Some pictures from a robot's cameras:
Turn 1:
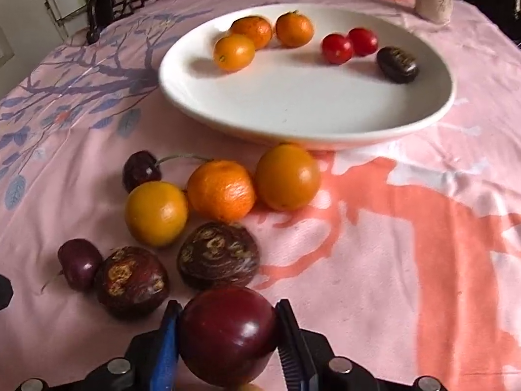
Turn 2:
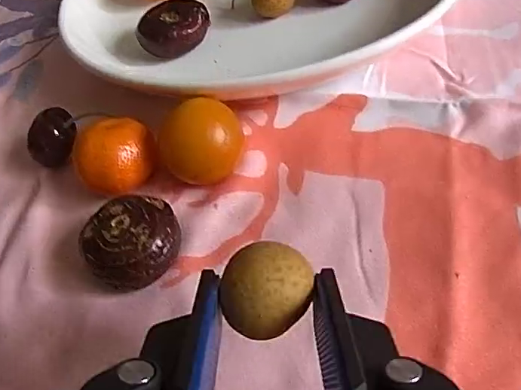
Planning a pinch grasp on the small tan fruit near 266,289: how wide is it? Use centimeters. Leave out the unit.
2.6
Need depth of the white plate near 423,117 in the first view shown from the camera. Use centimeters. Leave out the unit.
16.0
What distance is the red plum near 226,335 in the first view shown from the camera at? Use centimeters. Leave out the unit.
9.9
